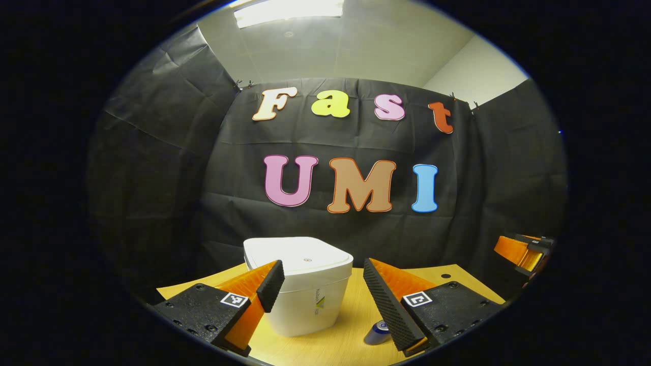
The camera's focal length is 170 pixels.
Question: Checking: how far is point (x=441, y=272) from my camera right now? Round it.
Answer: 52 cm

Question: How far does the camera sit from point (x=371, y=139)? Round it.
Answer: 76 cm

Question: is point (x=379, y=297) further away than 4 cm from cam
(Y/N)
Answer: Y

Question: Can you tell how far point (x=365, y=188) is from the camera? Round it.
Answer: 74 cm

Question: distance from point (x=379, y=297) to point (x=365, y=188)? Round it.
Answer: 67 cm

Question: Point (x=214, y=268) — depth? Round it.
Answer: 73 cm

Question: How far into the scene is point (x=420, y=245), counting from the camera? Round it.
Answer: 66 cm

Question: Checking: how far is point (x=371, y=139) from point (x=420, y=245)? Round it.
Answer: 67 cm

